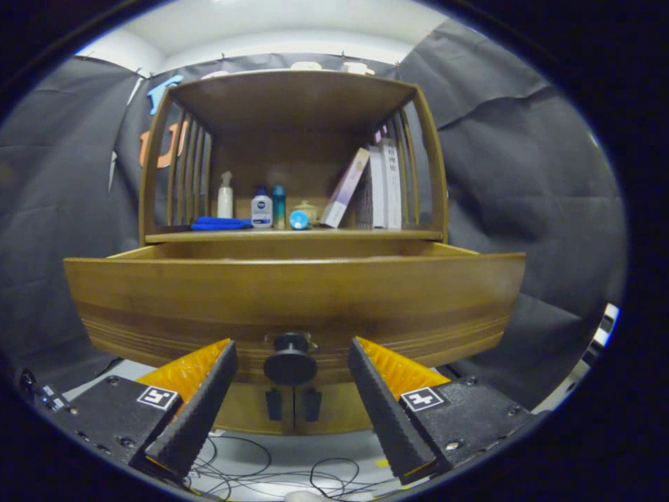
> The curved brown wooden drawer @ (293,295) is how far from the camera? Report lengths in cm. Roughly is fine. Just the number.
15
> Need depth of the point at (172,186) from the camera. Report lengths in cm. Roughly is fine. Just the number.
38
> Check whether the distance from the camera to the point at (245,156) is below 25 cm.
No
> How far back from the lens is the point at (357,178)? Report lengths in cm. Roughly is fine. Just the number.
52
> In this picture, how far from the camera is the point at (254,186)? Report lengths in cm. Roughly is fine. Just the number.
63
> Tell me how far into the scene the point at (446,324) sits, measured from the camera. Report lengths in cm. Roughly is fine. Just the number.
19
> Please report the distance between the lens and the point at (412,218). Report lengths in cm. Roughly is fine. Just the number.
52
